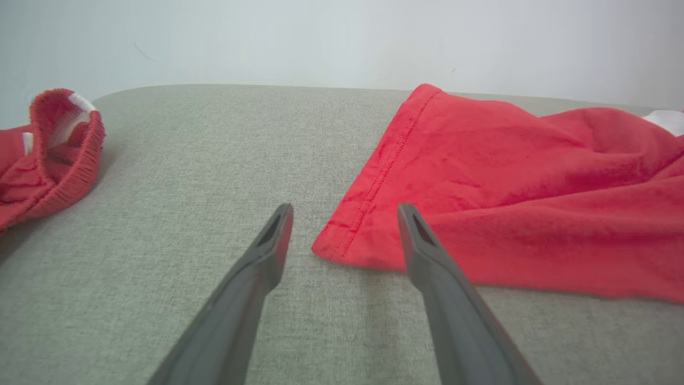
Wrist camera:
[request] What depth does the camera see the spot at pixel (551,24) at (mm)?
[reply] I'd estimate 462 millimetres.
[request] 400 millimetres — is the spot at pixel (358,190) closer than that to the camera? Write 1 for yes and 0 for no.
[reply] 1
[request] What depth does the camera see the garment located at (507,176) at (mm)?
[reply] 194 millimetres.
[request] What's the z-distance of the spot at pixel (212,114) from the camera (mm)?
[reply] I'd say 278 millimetres.
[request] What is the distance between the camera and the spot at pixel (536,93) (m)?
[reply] The camera is 0.546 metres from the spot at pixel (536,93).
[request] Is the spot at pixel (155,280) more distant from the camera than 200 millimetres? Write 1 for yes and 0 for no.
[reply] 0
